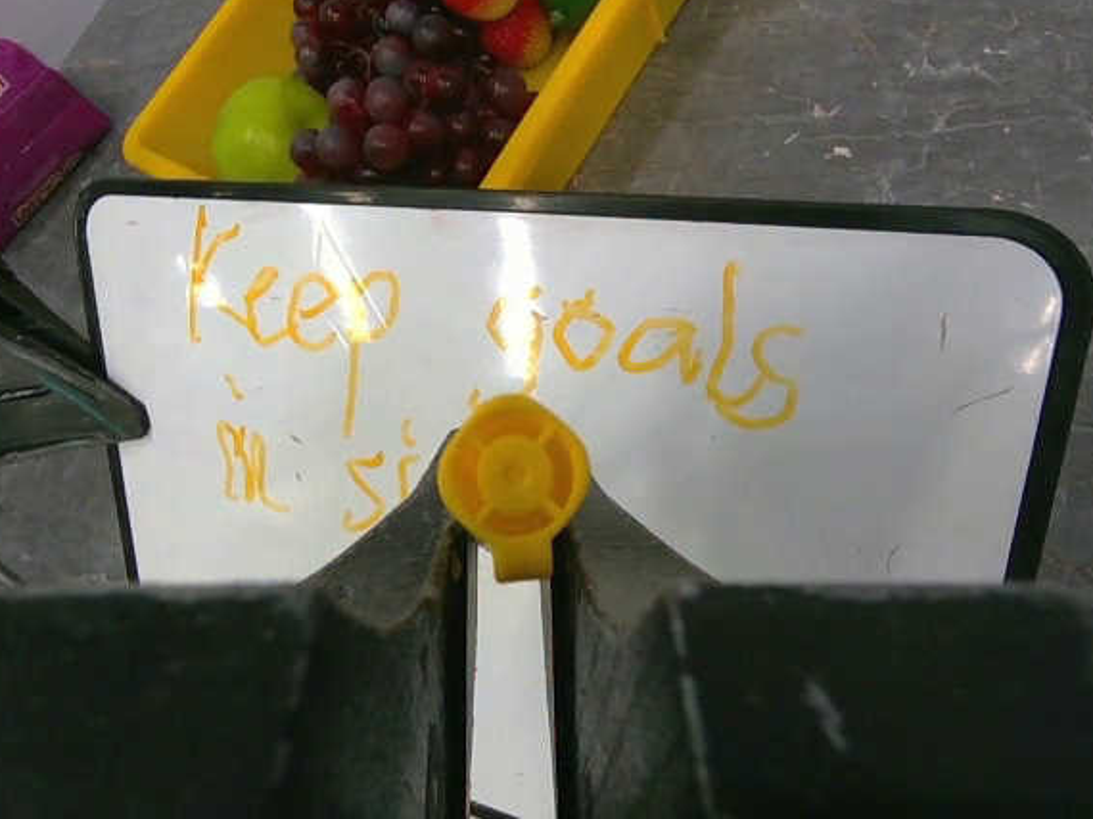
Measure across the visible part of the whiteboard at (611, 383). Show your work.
Physical span ≈ 28.9 cm
Opposite edges: (117, 383), (1076, 383)
Span in pixels = 1076 - 117 = 959 px
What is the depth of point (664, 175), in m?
0.358
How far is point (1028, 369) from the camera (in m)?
0.158
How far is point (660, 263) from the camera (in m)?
0.184
